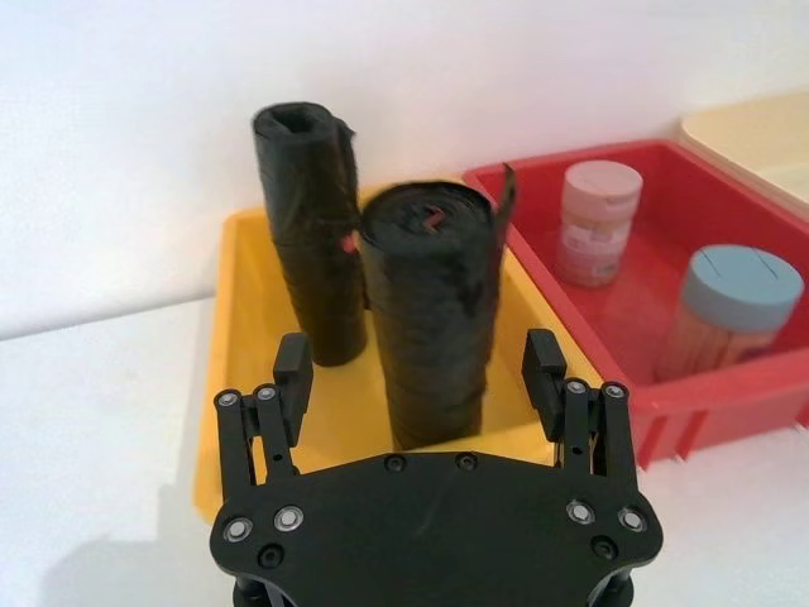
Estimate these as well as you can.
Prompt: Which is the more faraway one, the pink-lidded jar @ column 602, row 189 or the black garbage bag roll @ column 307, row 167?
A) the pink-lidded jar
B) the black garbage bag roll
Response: A

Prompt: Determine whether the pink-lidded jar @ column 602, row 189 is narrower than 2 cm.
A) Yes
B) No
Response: B

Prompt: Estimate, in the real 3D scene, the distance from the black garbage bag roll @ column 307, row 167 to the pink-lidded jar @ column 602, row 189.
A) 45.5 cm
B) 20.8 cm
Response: B

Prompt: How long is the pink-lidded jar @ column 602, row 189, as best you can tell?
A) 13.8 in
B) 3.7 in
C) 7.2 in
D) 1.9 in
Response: B

